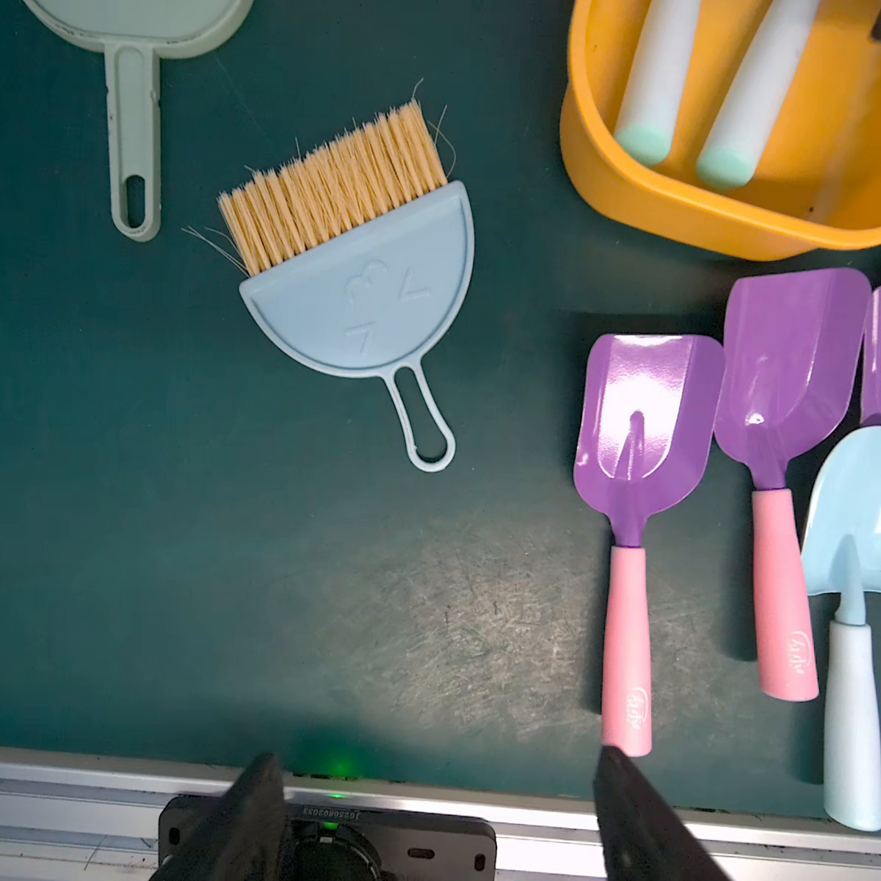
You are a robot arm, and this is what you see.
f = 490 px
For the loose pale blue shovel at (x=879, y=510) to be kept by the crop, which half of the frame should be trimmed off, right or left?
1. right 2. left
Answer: 2
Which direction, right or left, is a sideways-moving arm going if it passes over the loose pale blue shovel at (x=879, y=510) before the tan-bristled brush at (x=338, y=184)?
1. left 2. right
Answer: 1
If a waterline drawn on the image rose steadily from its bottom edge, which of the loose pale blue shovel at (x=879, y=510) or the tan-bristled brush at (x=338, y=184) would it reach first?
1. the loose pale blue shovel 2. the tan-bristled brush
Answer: 1
